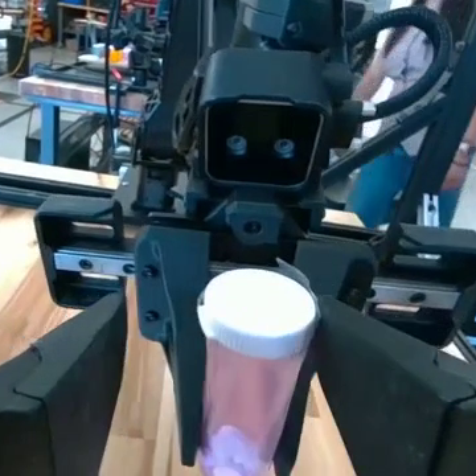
The pink bottle at (x=255, y=306) lies roughly 0.01 meters from the fingertips.
